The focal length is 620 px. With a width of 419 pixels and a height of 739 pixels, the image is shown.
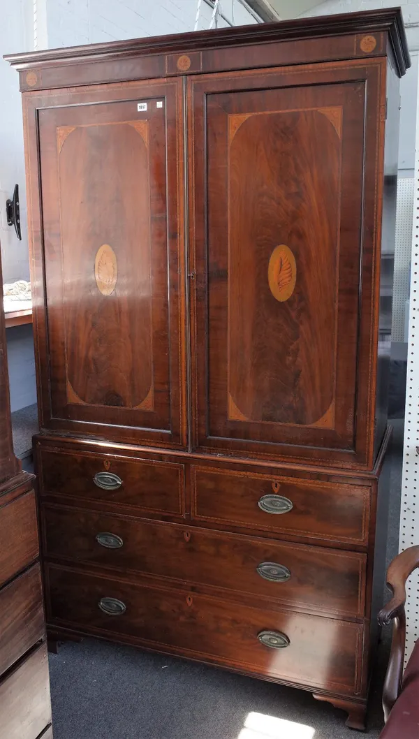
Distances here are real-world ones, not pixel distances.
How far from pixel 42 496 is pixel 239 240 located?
1.17 meters

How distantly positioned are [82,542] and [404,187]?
3299mm

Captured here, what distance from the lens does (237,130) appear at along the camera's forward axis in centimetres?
178

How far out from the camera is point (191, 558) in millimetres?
2057

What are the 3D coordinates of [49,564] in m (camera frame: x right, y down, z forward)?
(-0.59, 0.72, 2.29)

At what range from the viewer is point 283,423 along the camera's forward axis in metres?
1.88

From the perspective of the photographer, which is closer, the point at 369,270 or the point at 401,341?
the point at 369,270

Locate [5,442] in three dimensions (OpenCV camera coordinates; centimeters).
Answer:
(-47, 17, 142)

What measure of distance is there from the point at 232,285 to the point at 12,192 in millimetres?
1099

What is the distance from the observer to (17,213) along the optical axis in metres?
2.44

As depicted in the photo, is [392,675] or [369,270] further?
[369,270]

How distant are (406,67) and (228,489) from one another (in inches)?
57.3

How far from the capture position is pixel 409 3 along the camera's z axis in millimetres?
4328

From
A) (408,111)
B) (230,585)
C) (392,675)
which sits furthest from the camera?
(408,111)

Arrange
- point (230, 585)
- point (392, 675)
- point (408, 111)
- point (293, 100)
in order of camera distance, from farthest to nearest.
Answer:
point (408, 111)
point (230, 585)
point (293, 100)
point (392, 675)

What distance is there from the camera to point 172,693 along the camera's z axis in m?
2.07

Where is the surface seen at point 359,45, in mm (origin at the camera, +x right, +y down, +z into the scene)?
(389, -839, 1609)

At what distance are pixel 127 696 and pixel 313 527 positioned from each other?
0.86 m

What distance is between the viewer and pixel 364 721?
192 centimetres

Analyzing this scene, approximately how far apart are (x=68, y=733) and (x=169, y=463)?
2.84 ft

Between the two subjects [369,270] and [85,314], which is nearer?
[369,270]

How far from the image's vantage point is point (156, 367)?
2.00 metres

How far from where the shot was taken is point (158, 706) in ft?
6.61
